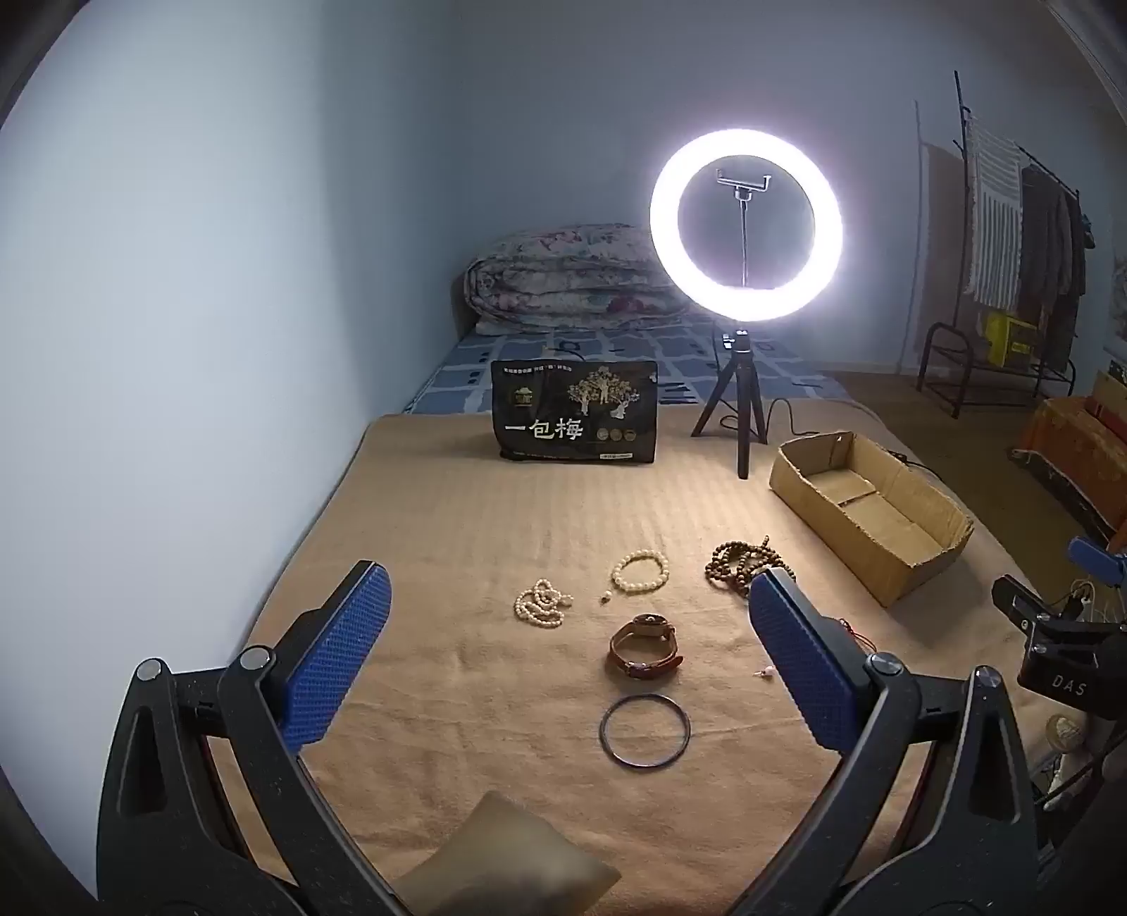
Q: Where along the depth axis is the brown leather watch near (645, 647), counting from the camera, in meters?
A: Depth: 0.357 meters.
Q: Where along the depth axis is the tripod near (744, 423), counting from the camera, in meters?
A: Depth: 0.586 meters.
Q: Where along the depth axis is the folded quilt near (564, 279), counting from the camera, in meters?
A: Depth: 1.247 meters.
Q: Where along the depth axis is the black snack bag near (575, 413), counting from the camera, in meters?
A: Depth: 0.616 meters.
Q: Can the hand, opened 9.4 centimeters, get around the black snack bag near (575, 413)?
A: Nope.
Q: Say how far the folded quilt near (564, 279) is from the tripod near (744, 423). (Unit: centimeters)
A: Looks like 85.2 centimeters.
